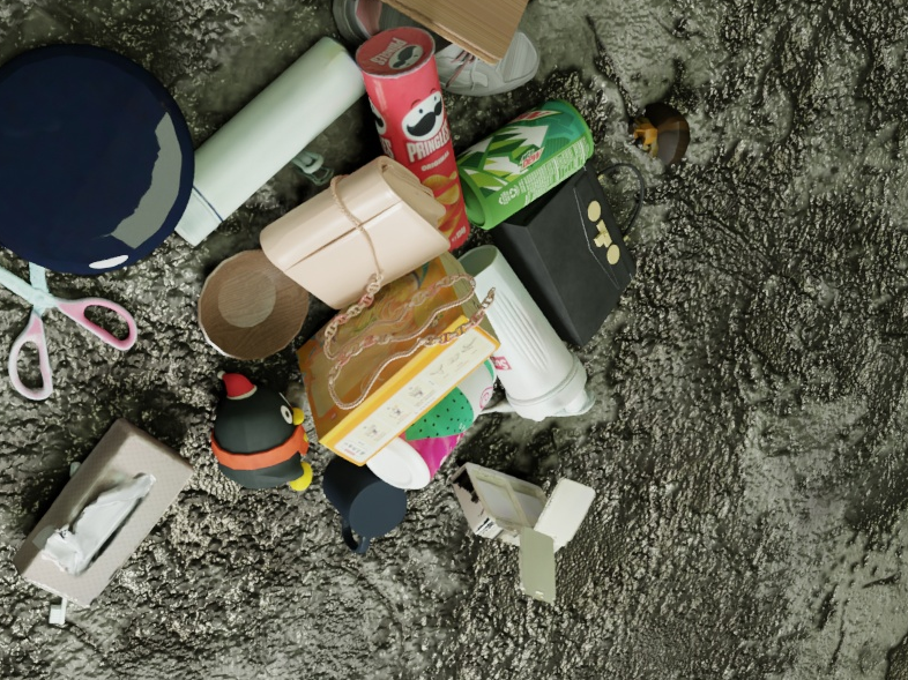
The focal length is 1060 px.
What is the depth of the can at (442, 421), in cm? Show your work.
Edge pixels: (371, 472), (493, 368)
Actual size parallel to the image plane ≈ 17.4 cm
Size in pixels = √((493 - 371)² + (472 - 368)²) = 160 px
Depth = focal length · actual size / size in pixels = 1060 · 17.4 / 160 = 115.3 cm
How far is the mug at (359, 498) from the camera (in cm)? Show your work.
Edge pixels: (323, 471), (403, 521)
Actual size parallel to the image plane ≈ 10.6 cm
Size in pixels = √((403 - 323)² + (521 - 471)²) = 94 px
Depth = focal length · actual size / size in pixels = 1060 · 10.6 / 94 = 119.5 cm
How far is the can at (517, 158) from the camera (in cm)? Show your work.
Edge pixels: (464, 199), (584, 119)
Actual size parallel to the image plane ≈ 15.3 cm
Size in pixels = √((584 - 464)² + (199 - 119)²) = 144 px
Depth = focal length · actual size / size in pixels = 1060 · 15.3 / 144 = 112.6 cm
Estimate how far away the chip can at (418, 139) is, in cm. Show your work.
Edge pixels: (388, 29), (455, 249)
Actual size parallel to the image plane ≈ 22.5 cm
Size in pixels = √((455 - 388)² + (249 - 29)²) = 230 px
Depth = focal length · actual size / size in pixels = 1060 · 22.5 / 230 = 103.7 cm
